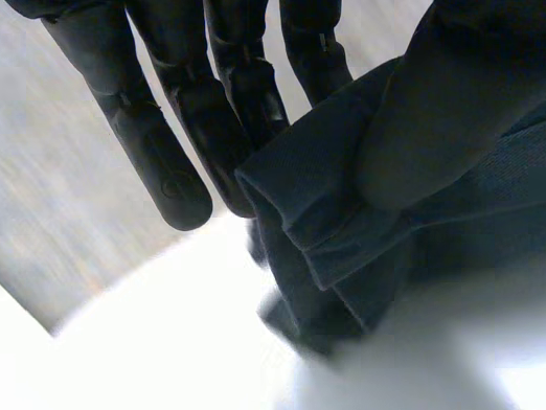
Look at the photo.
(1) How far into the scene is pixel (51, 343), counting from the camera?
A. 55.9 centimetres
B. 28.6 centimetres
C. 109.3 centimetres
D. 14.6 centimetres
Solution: A.
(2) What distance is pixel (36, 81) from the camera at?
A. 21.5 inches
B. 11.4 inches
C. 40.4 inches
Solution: A.
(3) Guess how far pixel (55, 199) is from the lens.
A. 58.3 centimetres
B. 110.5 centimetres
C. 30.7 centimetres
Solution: A.
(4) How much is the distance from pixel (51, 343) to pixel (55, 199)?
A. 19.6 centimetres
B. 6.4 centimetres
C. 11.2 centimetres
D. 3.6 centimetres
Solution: A.
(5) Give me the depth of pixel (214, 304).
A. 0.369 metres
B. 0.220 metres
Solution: A.
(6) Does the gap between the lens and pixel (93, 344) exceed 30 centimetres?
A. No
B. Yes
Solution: B.
